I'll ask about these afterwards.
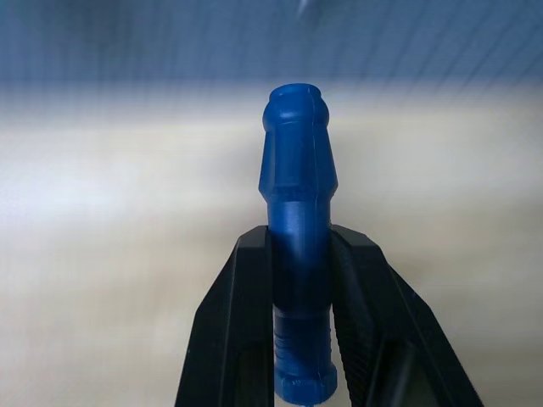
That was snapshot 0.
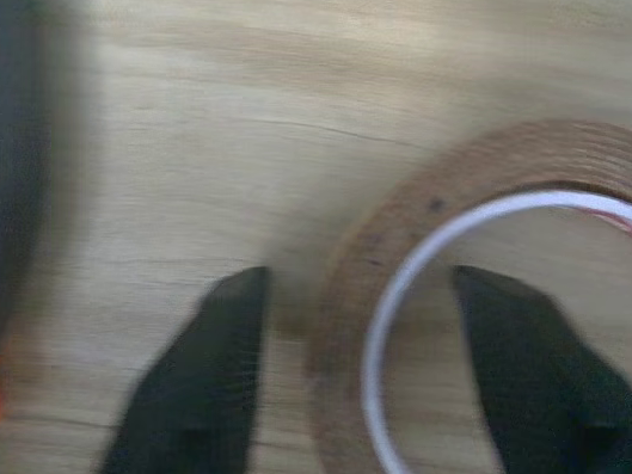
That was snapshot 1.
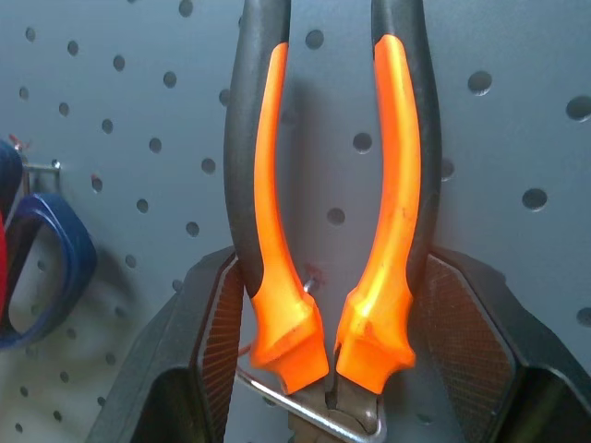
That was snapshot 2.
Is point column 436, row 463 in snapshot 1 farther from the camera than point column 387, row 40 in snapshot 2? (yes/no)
yes
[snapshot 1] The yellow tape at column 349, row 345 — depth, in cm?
approx. 9.6 centimetres
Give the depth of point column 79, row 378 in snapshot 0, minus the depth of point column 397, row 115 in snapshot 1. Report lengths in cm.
7.8 centimetres
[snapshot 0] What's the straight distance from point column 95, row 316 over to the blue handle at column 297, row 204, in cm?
approx. 16.9 centimetres
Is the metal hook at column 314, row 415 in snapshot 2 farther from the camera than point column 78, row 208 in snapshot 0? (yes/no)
no
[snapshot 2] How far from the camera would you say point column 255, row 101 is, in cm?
approx. 7.9 centimetres
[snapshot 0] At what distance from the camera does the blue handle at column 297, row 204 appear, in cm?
approx. 8.8 centimetres
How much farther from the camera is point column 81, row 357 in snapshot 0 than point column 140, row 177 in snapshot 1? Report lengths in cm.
8.3 centimetres
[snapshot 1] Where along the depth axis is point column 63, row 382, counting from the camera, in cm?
approx. 10.4 centimetres
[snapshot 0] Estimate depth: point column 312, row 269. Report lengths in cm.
approx. 8.8 centimetres
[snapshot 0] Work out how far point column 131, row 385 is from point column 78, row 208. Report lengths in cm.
approx. 12.2 centimetres
